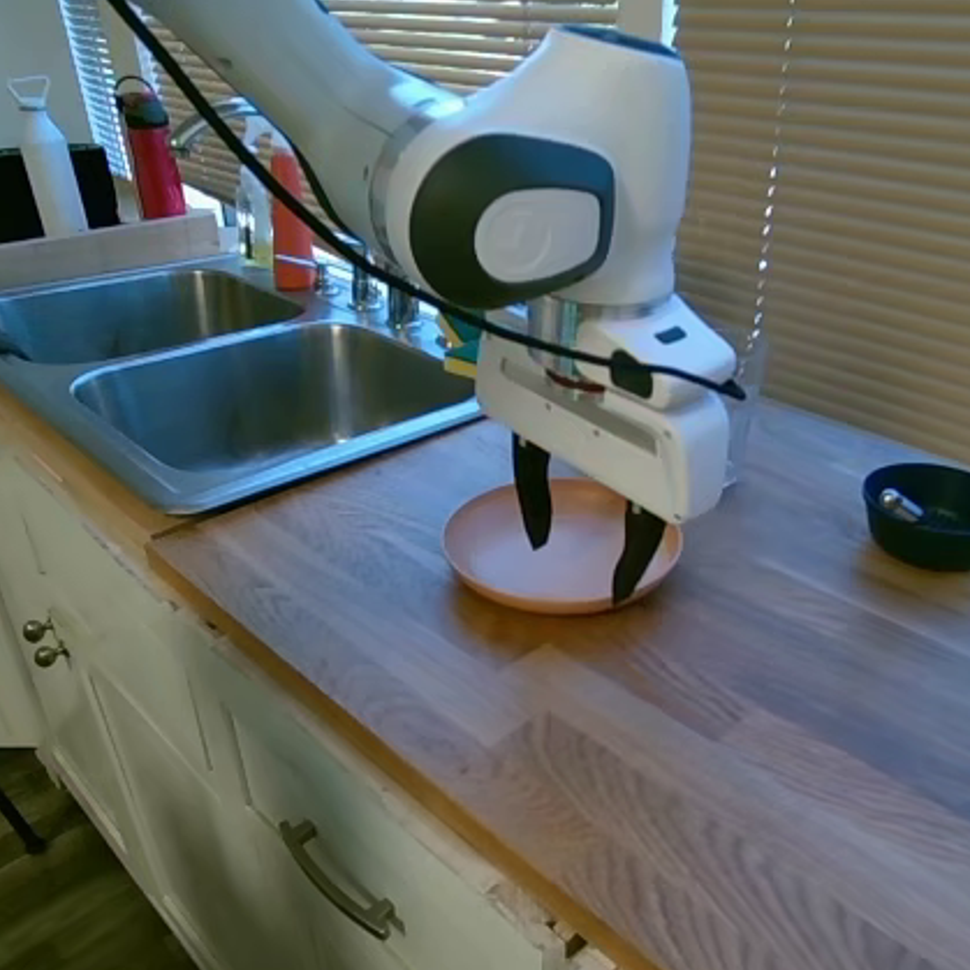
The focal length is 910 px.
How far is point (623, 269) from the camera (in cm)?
49.6
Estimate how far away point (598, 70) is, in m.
0.436
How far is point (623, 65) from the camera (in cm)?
43.7
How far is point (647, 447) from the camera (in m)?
0.542
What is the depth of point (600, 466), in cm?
57.9
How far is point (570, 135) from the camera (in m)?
0.438
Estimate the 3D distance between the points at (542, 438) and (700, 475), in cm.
13.0
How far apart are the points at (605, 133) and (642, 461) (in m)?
0.185
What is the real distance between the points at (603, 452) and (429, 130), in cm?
21.8
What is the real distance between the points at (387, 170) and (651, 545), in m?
0.287
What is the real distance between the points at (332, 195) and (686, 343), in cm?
21.2
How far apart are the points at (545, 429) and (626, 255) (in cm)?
14.6
